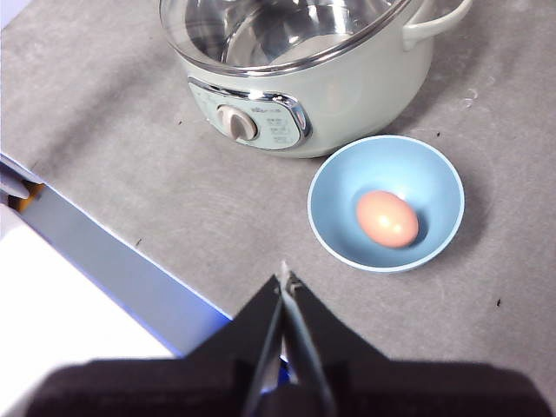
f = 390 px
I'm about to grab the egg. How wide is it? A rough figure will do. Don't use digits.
Six centimetres
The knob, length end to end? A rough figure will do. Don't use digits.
Four centimetres
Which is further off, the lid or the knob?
The lid
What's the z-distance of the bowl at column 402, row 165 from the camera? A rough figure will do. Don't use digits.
Thirty-five centimetres
